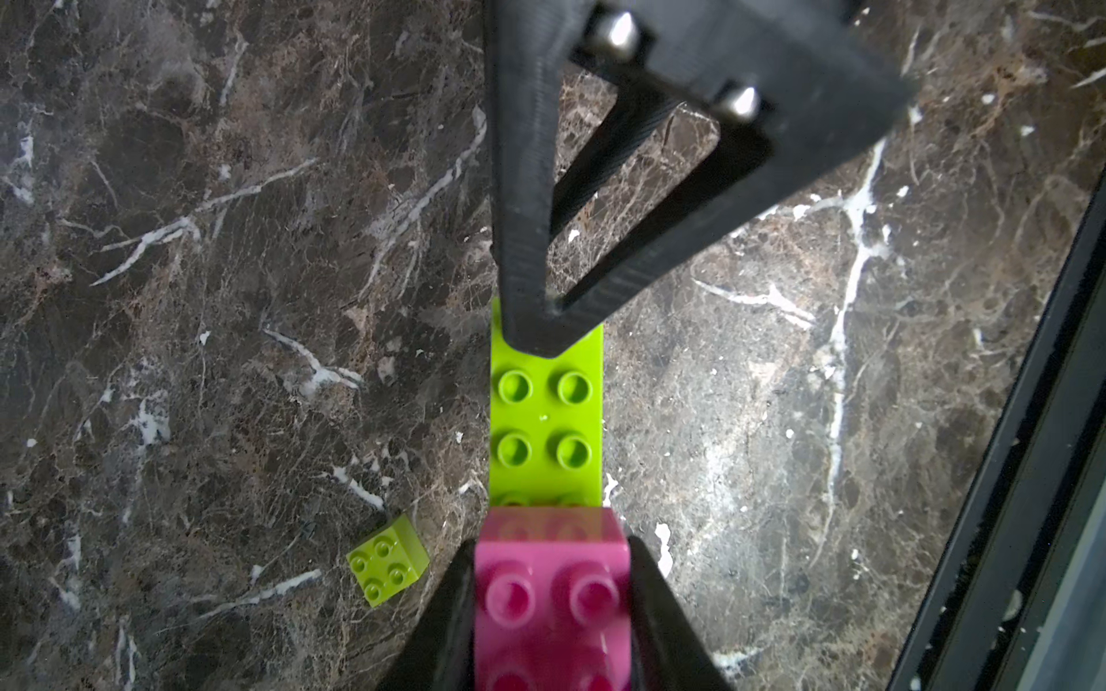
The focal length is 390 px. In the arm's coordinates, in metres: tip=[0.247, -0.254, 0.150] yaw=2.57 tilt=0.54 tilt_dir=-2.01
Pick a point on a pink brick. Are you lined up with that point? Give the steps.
Pink brick: at (550, 555)
Going straight down, the gripper lands at: (561, 441)
Error right in the picture ≈ 0.002 m
Error up in the picture ≈ 0.007 m, after correcting for the viewing angle (in raw pixels, the point is below the landing spot)
Picture right, in the arm's axes = (cos(yaw), sin(yaw)) = (cos(2.57), sin(2.57)) = (-0.841, 0.541)
Picture up, in the arm's axes = (-sin(yaw), cos(yaw)) = (-0.541, -0.841)
Move = error right × picture right + error up × picture up = 0.002 × (-0.841, 0.541) + 0.007 × (-0.541, -0.841) = (-0.005, -0.005) m
New position = tip + move = (0.247, -0.254) + (-0.005, -0.005) = (0.242, -0.259) m
Length of the move = √((-0.005)² + (-0.005)²) = 0.007 m
Lined up (within 0.02 m)? 0.007 < 0.02, so yes
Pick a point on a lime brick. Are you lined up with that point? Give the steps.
Lime brick: at (547, 394)
Going straight down, the gripper lands at: (561, 441)
Error right in the picture ≈ 0.000 m
Error up in the picture ≈ 0.036 m
Picture right, in the arm's axes = (cos(yaw), sin(yaw)) = (cos(2.57), sin(2.57)) = (-0.841, 0.541)
Picture up, in the arm's axes = (-sin(yaw), cos(yaw)) = (-0.541, -0.841)
Move = error right × picture right + error up × picture up = 0.000 × (-0.841, 0.541) + 0.036 × (-0.541, -0.841) = (-0.019, -0.030) m
New position = tip + move = (0.247, -0.254) + (-0.019, -0.030) = (0.228, -0.284) m
Length of the move = √((-0.019)² + (-0.030)²) = 0.036 m
Lined up (within 0.02 m)? 0.036 ≥ 0.02, so no
